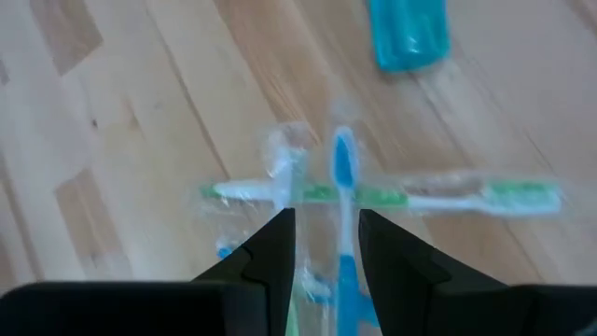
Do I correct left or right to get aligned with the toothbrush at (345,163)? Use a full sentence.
Relative to the gripper, the toothbrush at (345,163) is on the right.
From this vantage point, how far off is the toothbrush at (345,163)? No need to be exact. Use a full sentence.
In camera coordinates, the toothbrush at (345,163) has a depth of 7 in.
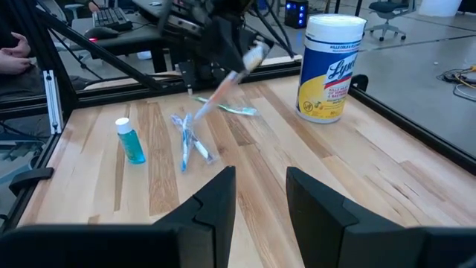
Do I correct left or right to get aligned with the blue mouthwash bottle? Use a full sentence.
Relative to the gripper, the blue mouthwash bottle is on the left.
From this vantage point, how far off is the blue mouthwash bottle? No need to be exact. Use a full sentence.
In camera coordinates, the blue mouthwash bottle has a depth of 16 in.
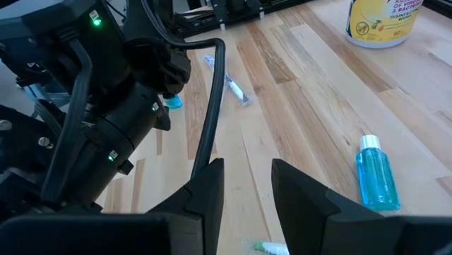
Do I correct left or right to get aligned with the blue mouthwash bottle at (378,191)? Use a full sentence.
Relative to the gripper, the blue mouthwash bottle at (378,191) is on the right.
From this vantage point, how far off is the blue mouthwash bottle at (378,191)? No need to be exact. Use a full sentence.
In camera coordinates, the blue mouthwash bottle at (378,191) has a depth of 10 in.
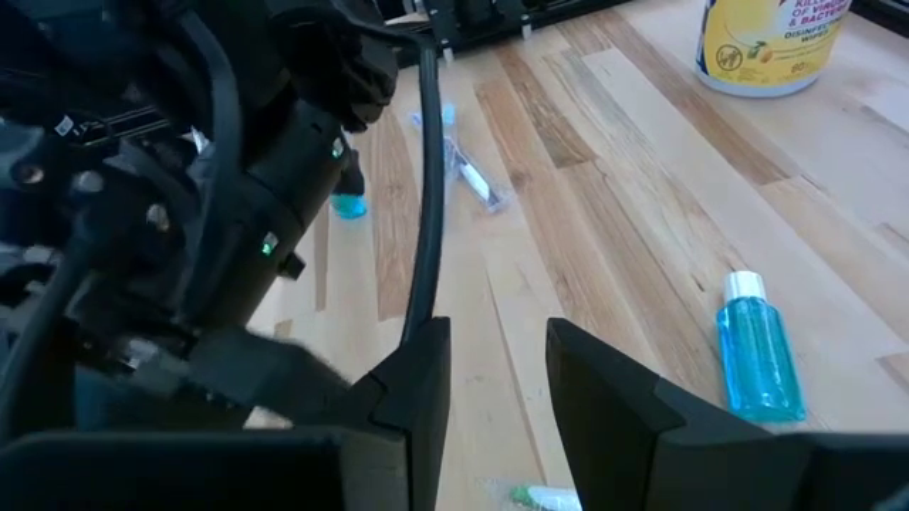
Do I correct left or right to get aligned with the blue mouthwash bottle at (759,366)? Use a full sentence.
Relative to the gripper, the blue mouthwash bottle at (759,366) is on the right.
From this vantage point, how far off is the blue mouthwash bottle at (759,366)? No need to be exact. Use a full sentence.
In camera coordinates, the blue mouthwash bottle at (759,366) has a depth of 10 in.
